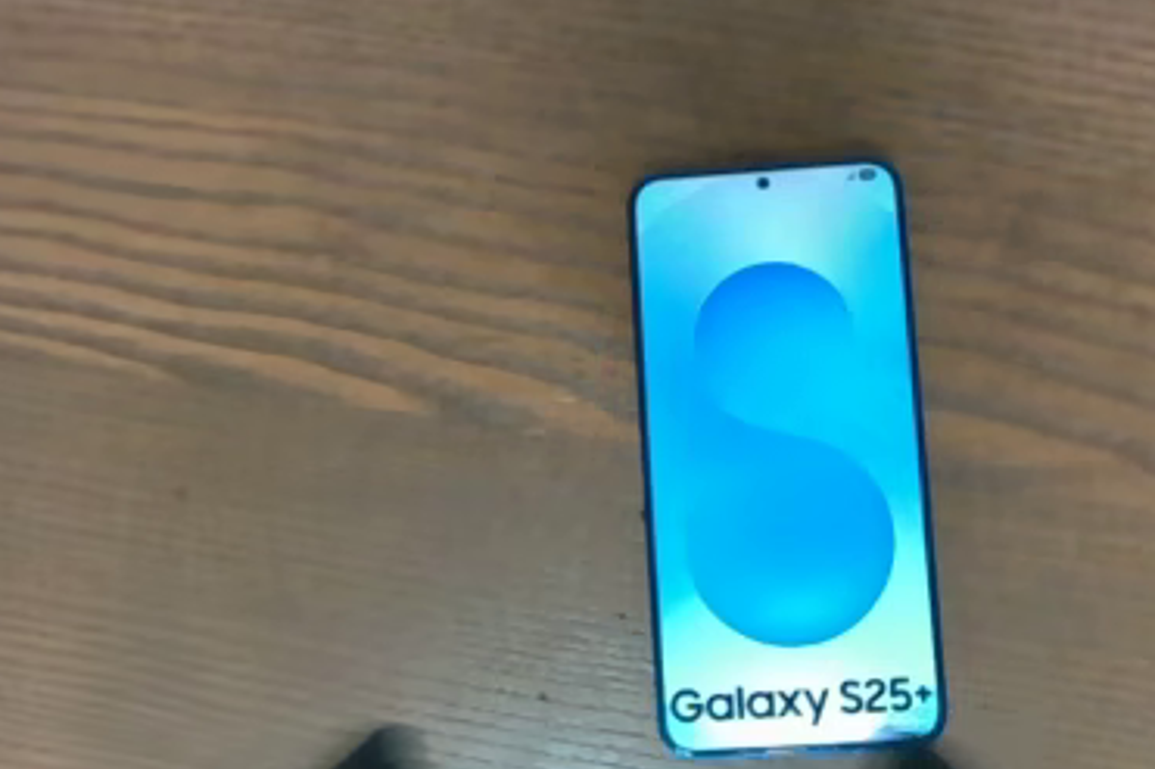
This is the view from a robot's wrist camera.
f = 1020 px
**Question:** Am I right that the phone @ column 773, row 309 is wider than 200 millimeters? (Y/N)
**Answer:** N

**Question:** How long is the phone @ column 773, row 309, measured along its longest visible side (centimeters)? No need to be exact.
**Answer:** Around 16 centimeters, longest side.

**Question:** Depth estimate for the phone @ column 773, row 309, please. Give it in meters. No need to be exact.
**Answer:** Around 0.28 meters.

